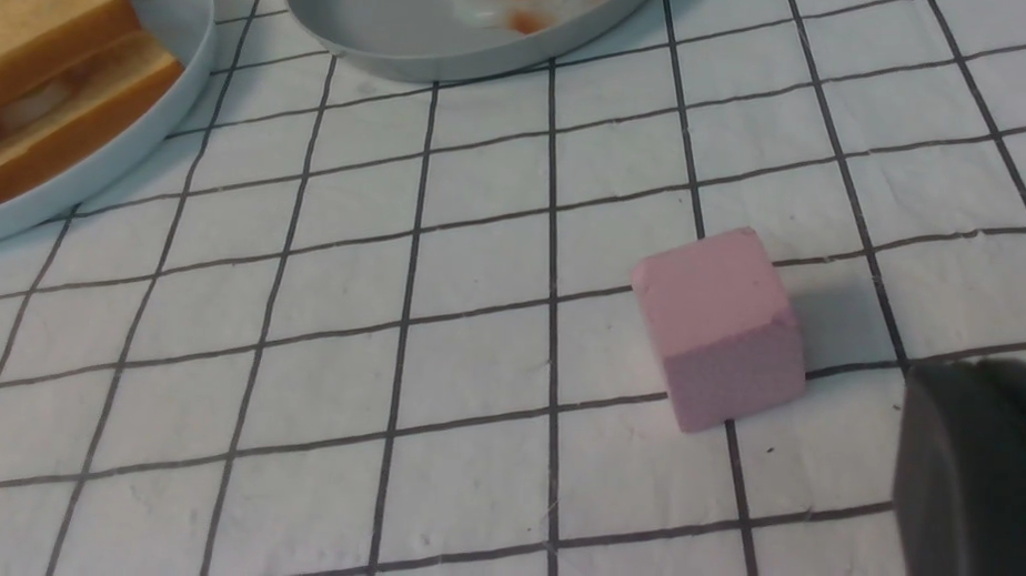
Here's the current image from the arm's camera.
<question>Would pushing the pink cube located at (724,333) to the left, as seen from the camera, move it toward the toast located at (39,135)?</question>
<answer>yes</answer>
<question>An arrow in the image starts at the pink cube located at (724,333) and ends at the toast. Ignoring vertical movement, which way does it point, left or right?</question>
<answer>left</answer>
<question>If the pink cube located at (724,333) and the toast were towed in a line straight toward the camera, would the toast be in front?</question>
<answer>no</answer>
